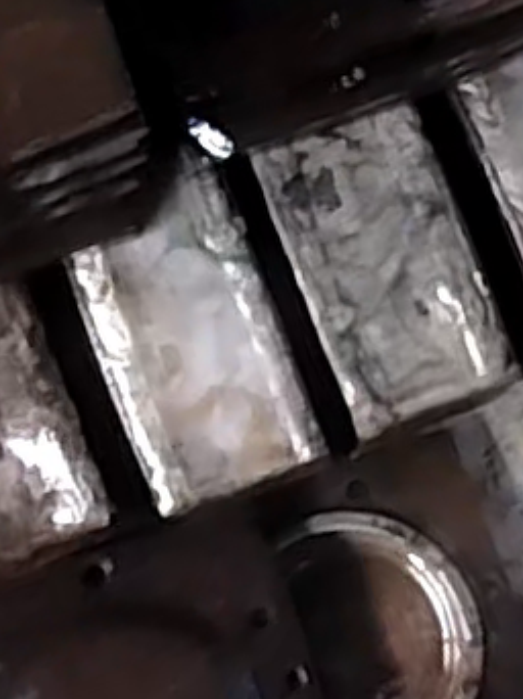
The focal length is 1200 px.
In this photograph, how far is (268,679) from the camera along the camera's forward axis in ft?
1.704

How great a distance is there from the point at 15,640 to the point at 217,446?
0.576 feet

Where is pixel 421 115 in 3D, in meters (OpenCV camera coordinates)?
(0.058, -0.084, 0.423)

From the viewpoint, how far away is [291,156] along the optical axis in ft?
1.364

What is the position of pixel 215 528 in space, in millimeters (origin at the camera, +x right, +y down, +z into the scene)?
(-20, 78, 541)

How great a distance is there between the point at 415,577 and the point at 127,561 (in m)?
0.127

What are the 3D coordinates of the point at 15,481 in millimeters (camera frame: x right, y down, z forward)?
(-82, 44, 417)

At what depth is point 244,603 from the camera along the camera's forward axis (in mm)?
529

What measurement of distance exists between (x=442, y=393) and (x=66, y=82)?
0.180 metres

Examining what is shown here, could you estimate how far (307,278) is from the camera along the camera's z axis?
0.407 meters

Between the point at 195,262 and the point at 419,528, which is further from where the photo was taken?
the point at 419,528

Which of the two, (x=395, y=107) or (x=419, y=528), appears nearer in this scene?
(x=395, y=107)

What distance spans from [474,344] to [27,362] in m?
0.151

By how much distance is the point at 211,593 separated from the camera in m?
0.531

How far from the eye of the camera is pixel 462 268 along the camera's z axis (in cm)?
40.9

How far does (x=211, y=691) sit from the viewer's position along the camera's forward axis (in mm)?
520

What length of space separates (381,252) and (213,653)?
20.6cm

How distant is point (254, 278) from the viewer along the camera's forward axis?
0.410 meters

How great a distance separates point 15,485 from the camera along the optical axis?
0.417 meters

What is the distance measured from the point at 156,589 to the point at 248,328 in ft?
0.562
